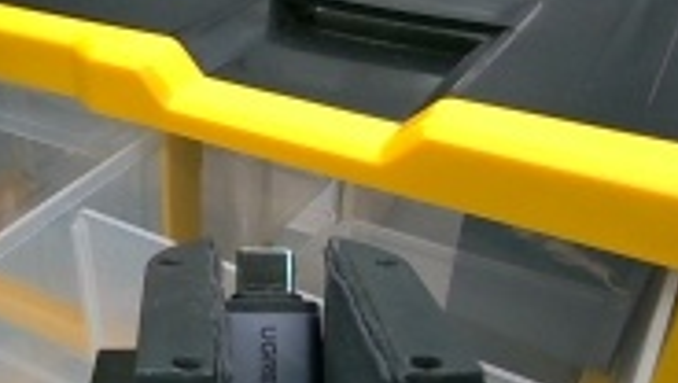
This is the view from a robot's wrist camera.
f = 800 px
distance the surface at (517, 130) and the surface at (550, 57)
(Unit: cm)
4cm.
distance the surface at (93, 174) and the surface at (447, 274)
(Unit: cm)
8cm.
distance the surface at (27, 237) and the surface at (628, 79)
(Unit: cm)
13cm.
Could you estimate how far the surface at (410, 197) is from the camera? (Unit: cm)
17cm.
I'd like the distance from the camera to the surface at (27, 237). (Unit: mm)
159mm.
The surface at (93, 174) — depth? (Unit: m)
0.18m.
